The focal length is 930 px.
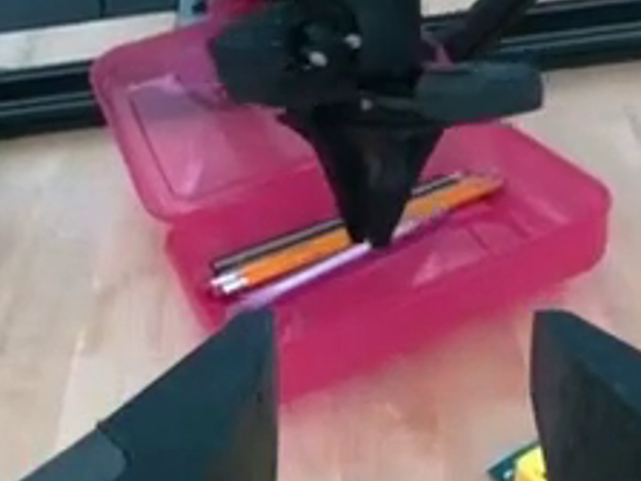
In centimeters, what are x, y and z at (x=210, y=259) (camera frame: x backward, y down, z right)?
(-53.2, 1.0, -6.3)

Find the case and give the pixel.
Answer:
(550, 230)

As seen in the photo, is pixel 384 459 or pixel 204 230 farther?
pixel 204 230

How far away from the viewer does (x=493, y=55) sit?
0.664 metres

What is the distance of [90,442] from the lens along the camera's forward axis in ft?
0.245

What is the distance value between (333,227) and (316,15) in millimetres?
172

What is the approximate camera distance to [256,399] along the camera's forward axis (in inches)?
3.47

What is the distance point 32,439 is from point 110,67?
230 millimetres

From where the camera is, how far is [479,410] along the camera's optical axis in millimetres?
439

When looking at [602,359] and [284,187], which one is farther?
[284,187]

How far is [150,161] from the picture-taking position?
21.38 inches

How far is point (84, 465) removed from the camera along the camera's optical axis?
0.231 ft

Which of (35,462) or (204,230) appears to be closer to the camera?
(35,462)

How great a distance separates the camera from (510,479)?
0.402 m

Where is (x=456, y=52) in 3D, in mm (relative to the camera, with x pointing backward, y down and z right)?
(-657, -134, 97)

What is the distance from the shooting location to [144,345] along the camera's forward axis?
0.501 meters

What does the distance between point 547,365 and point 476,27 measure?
22.72 inches

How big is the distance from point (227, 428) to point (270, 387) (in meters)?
0.018
